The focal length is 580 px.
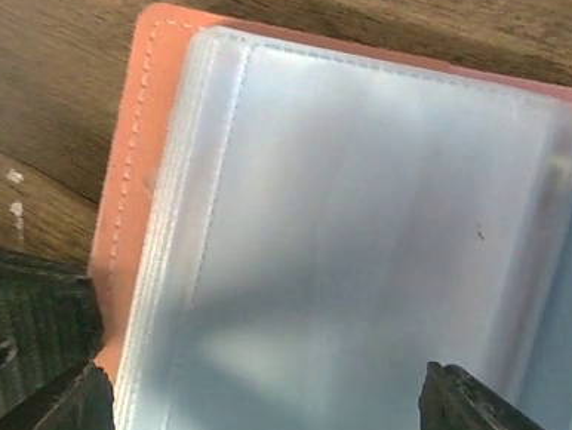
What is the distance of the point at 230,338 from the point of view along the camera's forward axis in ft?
0.334

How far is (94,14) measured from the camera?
0.134m

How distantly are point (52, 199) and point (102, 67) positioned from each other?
0.115 ft

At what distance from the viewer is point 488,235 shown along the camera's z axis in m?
0.097

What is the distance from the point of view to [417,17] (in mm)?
113

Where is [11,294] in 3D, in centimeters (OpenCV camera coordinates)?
(-4.7, 1.4, 9.7)

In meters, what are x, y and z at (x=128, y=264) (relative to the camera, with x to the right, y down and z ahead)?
(-0.029, 0.009, 0.106)

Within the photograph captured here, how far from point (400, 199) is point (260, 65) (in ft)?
0.106

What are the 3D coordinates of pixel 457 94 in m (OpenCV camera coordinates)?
(0.028, -0.020, 0.094)

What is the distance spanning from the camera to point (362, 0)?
0.116m

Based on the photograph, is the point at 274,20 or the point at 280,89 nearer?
the point at 280,89

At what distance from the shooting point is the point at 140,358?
0.104 meters

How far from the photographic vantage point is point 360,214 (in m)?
0.097

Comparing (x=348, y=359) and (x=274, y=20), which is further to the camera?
(x=274, y=20)

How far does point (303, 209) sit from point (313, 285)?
0.043ft

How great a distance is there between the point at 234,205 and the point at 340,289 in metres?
0.023

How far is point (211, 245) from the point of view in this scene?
100 millimetres

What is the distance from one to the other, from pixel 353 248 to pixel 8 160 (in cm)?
9.6

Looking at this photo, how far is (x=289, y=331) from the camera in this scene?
0.101m
